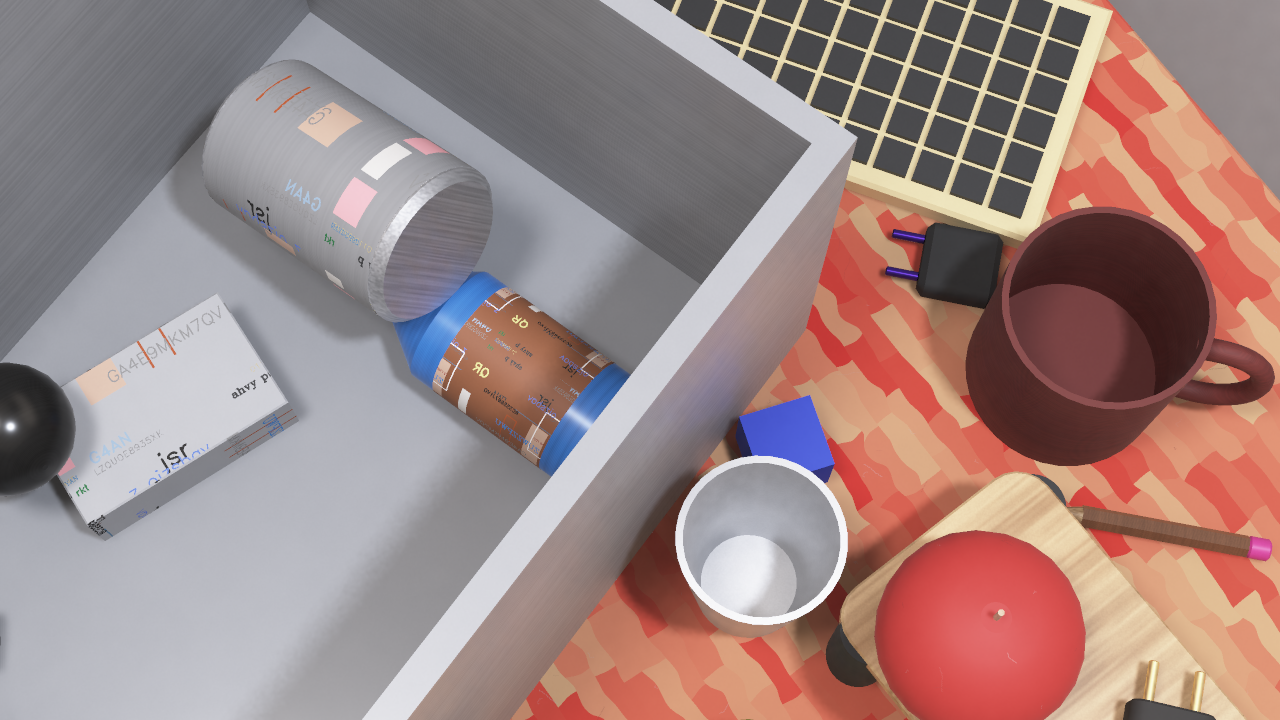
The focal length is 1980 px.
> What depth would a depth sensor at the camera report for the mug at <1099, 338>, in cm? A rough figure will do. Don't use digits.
Ninety-two centimetres
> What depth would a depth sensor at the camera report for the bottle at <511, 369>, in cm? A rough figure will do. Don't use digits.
Eighty-six centimetres
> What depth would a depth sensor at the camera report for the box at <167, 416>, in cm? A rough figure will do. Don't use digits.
Eighty-seven centimetres
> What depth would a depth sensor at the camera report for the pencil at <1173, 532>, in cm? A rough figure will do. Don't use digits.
Eighty-nine centimetres
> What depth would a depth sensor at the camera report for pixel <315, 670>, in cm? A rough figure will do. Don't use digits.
Eighty-seven centimetres
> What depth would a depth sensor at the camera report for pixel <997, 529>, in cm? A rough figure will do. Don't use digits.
Eighty-three centimetres
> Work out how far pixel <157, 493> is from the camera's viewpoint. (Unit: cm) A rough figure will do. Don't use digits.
Eighty-eight centimetres
